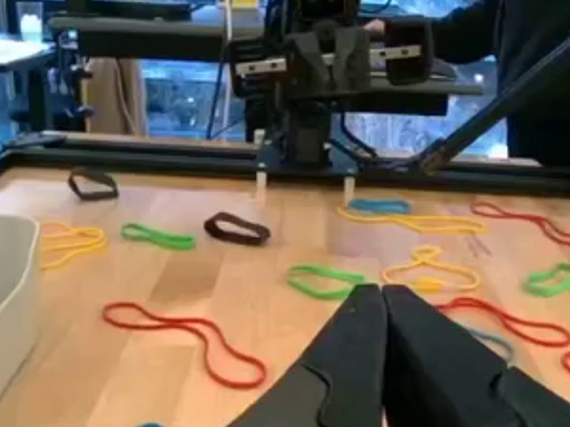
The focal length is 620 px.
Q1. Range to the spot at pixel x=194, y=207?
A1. That's 25.9 inches.

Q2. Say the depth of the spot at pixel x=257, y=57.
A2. Roughly 22.2 inches.

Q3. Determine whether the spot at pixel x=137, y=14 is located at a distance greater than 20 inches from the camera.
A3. yes

